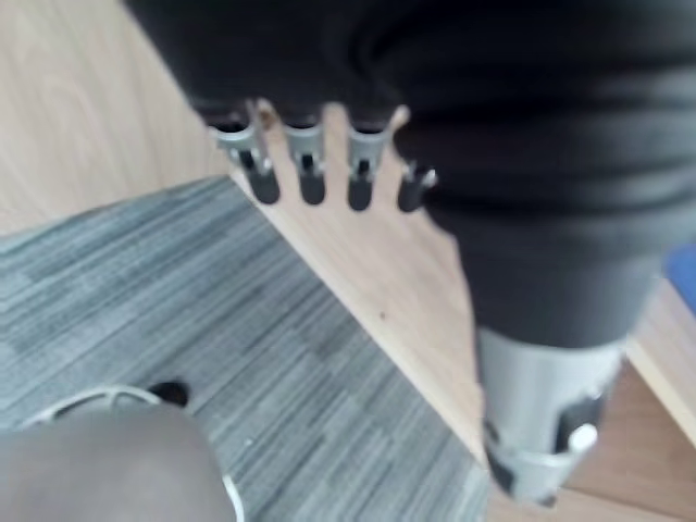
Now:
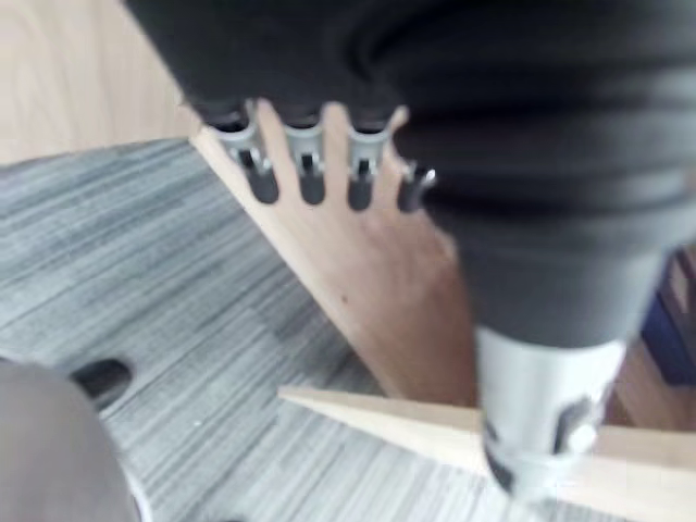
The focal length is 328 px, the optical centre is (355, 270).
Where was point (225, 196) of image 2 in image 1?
[264, 224]
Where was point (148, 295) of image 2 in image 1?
[199, 322]
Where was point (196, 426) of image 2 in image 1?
[248, 445]
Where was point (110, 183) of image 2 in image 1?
[162, 222]
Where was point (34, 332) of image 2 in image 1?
[103, 362]
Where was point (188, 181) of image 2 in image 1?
[230, 213]
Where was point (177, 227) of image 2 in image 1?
[222, 257]
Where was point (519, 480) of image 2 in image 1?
on the gripper
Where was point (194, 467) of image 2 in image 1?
[247, 485]
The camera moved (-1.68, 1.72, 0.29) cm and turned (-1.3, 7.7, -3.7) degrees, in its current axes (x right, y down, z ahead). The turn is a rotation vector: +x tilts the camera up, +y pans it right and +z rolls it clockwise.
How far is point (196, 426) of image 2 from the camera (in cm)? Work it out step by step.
In image 1: (248, 445)
Lens distortion: small
With the camera's turn undone = (248, 445) rotated by (1.3, -7.7, 3.7) degrees = (187, 436)
Disparity in y = 436 - 426 = 10 px
Pixels from centre = 436 - 270 = 166 px
Depth = (focal length * move down - pixels from centre * move ahead) / disparity = (328 * 1.72 - 166 * 0.29) / 10 = (564.16 - 48.14) / 10 = 516.02 / 10 = 51.6 cm
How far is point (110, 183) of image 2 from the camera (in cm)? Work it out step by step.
In image 1: (162, 222)
Lens distortion: small
With the camera's turn undone = (162, 222) rotated by (1.3, -7.7, 3.7) degrees = (100, 194)
Disparity in y = 194 - 183 = 11 px
Pixels from centre = 194 - 270 = -76 px
Depth = (focal length * move down - pixels from centre * move ahead) / disparity = (328 * 1.72 - (-76) * 0.29) / 11 = (564.16 - (-22.04)) / 11 = 586.2 / 11 = 53.3 cm
